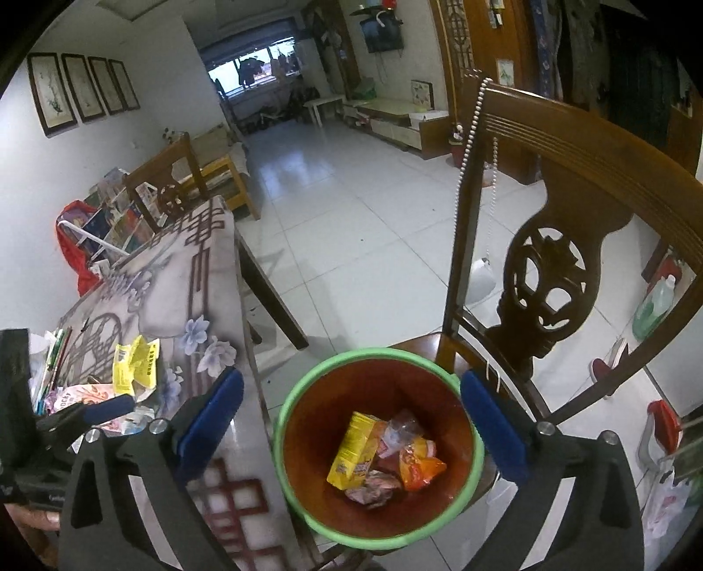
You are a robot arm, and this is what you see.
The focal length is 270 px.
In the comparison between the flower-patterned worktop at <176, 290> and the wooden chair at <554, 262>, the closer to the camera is the wooden chair.
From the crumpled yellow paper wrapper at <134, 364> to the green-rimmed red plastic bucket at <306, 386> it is 246mm.
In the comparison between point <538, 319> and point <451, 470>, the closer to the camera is point <451, 470>.
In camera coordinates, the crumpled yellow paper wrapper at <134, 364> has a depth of 270mm.
